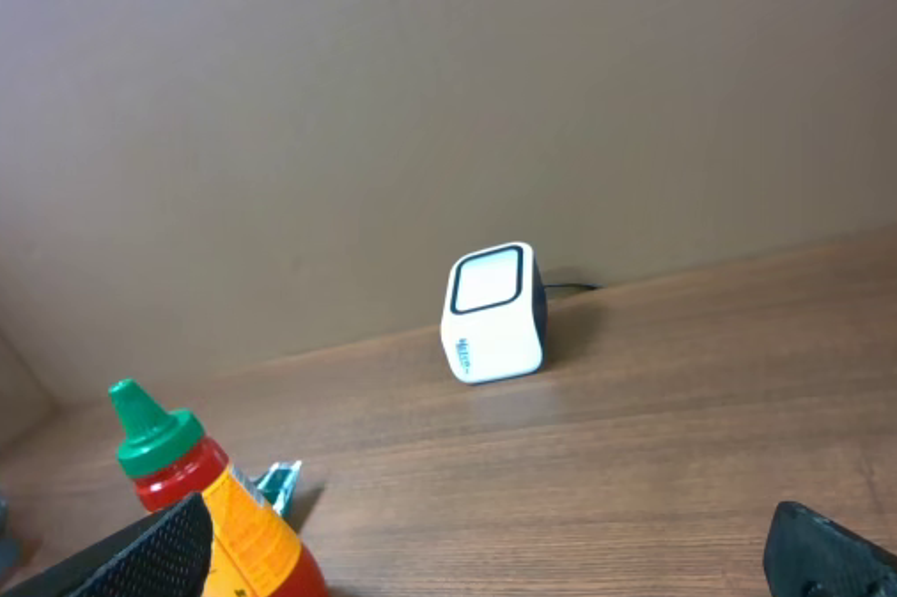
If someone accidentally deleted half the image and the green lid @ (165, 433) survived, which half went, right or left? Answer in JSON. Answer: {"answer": "right"}
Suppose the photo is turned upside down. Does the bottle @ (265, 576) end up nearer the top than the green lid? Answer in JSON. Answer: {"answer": "yes"}
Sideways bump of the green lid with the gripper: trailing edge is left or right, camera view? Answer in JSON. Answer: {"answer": "right"}
